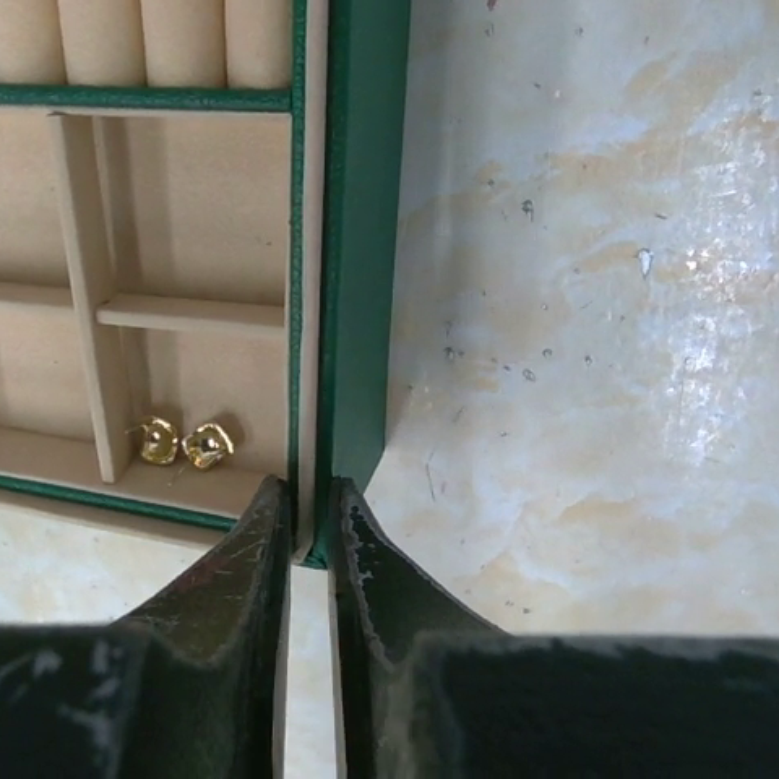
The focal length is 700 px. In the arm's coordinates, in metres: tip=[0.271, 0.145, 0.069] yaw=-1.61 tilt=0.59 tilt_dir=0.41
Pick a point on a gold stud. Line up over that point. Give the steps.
Gold stud: pixel (210, 447)
Spot straight below the gripper: (314, 490)
Gap right in the picture ~ -0.029 m
Gap up in the picture ~ 0.002 m
Picture right, in the arm's axes = (cos(yaw), sin(yaw)) = (cos(-1.61), sin(-1.61)) = (-0.039, -0.999)
Picture up, in the arm's axes = (-sin(yaw), cos(yaw)) = (0.999, -0.039)
Move = gap right * picture right + gap up * picture up = -0.029 * (-0.039, -0.999) + 0.002 * (0.999, -0.039) = (0.003, 0.029) m
Target = tip + move = (0.271, 0.145) + (0.003, 0.029) = (0.274, 0.174) m
Distance to move = sqrt(0.003**2 + 0.029**2) = 0.029 m
Lined up before moving (within 0.02 m)? 0.029 >= 0.02, so no
